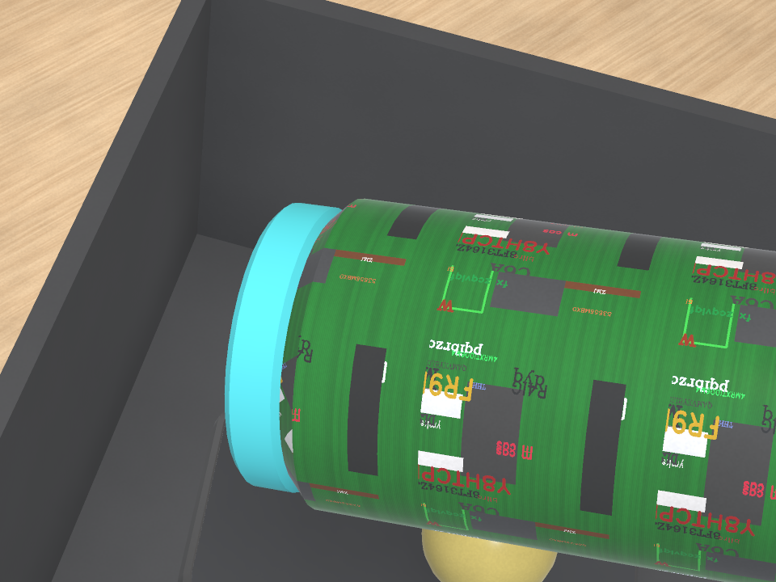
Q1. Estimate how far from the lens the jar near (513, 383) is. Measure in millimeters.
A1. 402 millimetres

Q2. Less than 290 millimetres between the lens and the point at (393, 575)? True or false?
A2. false

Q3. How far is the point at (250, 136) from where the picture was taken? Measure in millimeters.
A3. 554 millimetres

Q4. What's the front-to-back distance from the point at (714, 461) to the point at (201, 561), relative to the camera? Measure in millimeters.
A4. 76 millimetres

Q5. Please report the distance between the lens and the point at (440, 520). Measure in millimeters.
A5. 427 millimetres

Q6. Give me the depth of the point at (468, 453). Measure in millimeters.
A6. 408 millimetres

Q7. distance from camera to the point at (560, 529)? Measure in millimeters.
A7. 415 millimetres

